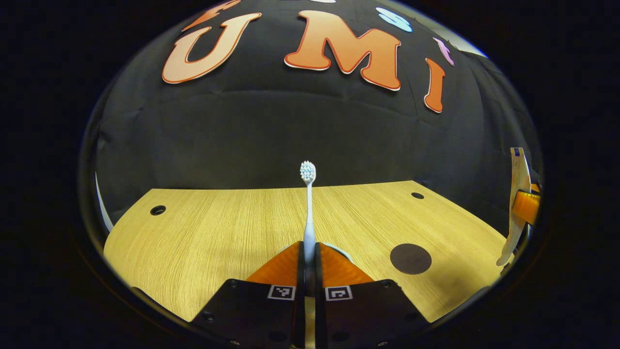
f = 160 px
Query: what's the real distance the spot at pixel (225, 273) to the spot at pixel (389, 169)
Result: 62.2cm
Query: Report the depth value at the spot at pixel (389, 169).
Result: 55.1cm
Query: At what distance from the camera does the spot at pixel (225, 273) appear?
Result: 17.9cm
